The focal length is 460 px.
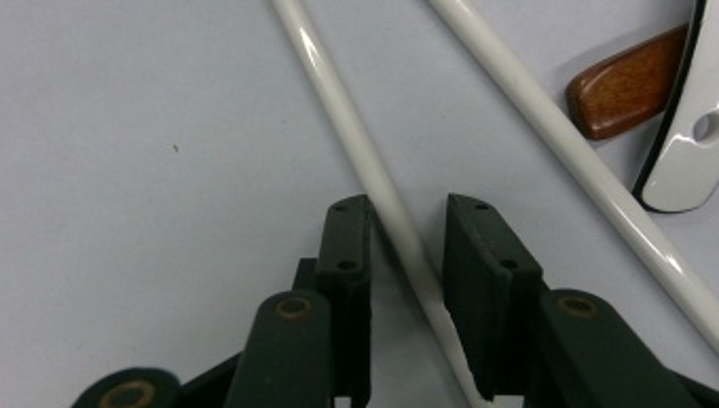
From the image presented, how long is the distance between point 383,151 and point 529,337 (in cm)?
5.5

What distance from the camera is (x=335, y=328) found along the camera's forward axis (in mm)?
73

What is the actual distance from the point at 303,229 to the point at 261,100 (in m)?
0.032

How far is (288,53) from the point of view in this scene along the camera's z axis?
0.344ft

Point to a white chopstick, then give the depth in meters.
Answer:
(345, 130), 0.107 meters

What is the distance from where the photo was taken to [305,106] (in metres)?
0.106

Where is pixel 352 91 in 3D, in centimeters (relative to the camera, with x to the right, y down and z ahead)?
(-0.2, -2.6, 10.6)

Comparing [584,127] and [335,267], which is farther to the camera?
[584,127]

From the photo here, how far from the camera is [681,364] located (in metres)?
0.108

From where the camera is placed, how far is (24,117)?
10.8cm

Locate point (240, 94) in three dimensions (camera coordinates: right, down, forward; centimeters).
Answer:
(-2.7, -2.5, 10.6)

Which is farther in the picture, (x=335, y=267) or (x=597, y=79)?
(x=597, y=79)

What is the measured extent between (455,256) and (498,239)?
1.3cm

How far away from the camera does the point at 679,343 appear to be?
0.112 meters

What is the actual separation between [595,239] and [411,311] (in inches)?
1.88

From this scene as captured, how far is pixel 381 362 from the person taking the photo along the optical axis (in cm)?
11.5

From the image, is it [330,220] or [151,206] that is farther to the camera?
[151,206]

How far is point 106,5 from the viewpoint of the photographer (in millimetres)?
104
